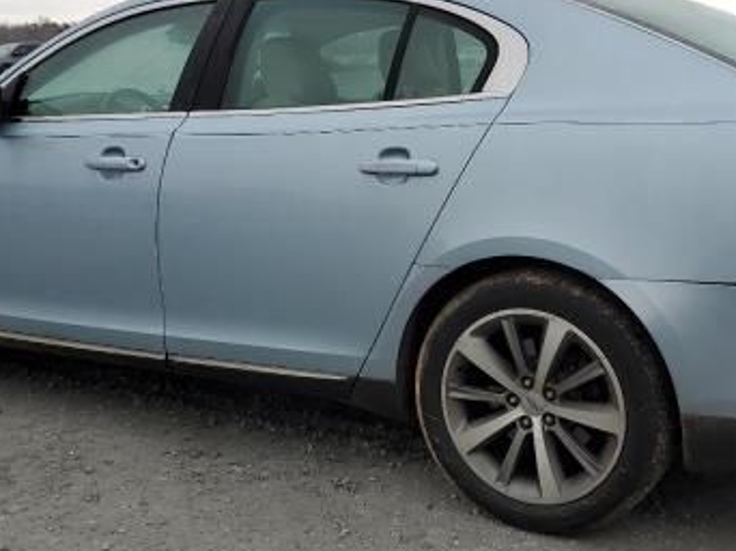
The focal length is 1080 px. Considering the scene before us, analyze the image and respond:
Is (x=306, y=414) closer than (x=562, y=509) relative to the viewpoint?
No

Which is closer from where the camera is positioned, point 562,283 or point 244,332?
point 562,283

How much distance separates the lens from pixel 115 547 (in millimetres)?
2965

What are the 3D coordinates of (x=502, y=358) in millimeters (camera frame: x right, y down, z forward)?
(363, 223, 2913)

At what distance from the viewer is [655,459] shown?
2.72m

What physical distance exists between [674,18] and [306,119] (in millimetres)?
1111

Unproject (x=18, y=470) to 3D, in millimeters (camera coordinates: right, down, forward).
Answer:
(-1105, 616, 3509)

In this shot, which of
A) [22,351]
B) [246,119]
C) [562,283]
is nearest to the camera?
[562,283]

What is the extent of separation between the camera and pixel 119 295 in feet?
11.9

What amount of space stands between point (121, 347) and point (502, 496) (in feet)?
4.72

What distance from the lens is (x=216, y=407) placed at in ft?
13.2

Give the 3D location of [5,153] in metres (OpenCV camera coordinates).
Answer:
(-1.29, -0.43, 3.92)

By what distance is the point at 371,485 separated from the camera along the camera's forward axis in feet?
10.9

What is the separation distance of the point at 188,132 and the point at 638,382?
164cm

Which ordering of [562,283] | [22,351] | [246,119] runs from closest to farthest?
[562,283] < [246,119] < [22,351]

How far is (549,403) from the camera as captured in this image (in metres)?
2.84

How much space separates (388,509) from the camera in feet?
10.4

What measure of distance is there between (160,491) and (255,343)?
526 millimetres

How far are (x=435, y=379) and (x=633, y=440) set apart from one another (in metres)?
0.58

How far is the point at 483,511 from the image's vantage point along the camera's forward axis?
309 centimetres

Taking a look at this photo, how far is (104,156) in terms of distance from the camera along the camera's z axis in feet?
11.9

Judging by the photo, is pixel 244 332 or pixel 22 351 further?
pixel 22 351

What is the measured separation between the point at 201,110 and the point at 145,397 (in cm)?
123
